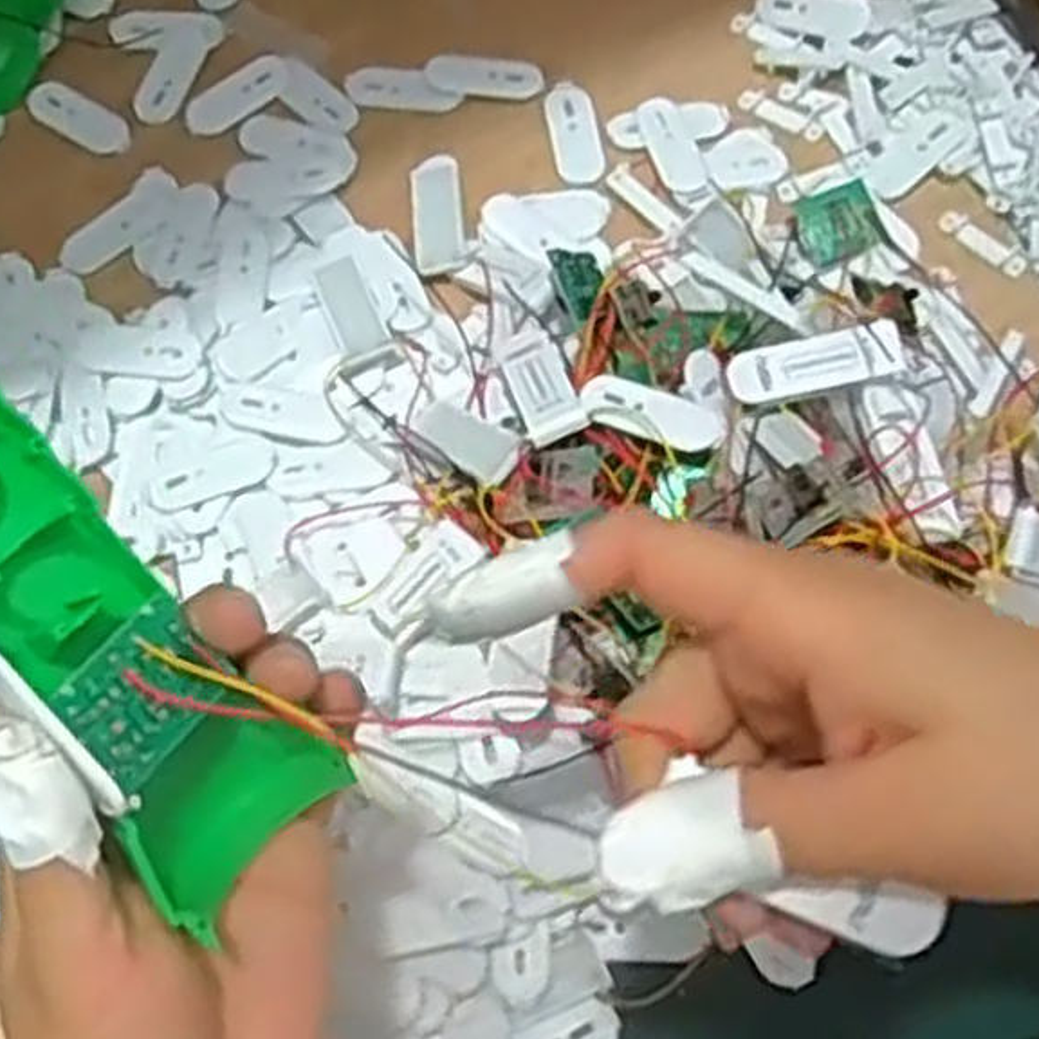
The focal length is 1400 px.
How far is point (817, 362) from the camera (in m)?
0.48
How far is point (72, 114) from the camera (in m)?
0.60
